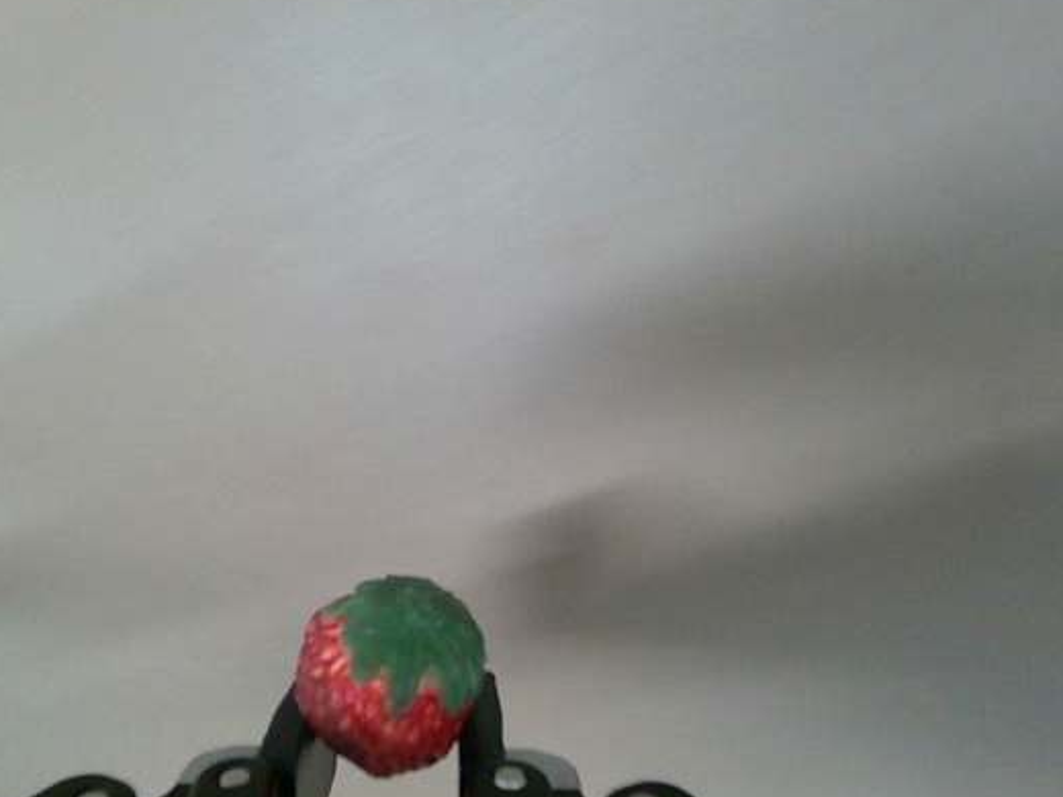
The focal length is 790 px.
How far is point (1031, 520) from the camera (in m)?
0.175
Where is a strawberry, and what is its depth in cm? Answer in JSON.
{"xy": [393, 652], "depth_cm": 13.1}
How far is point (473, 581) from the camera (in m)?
0.215
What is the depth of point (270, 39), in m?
0.195
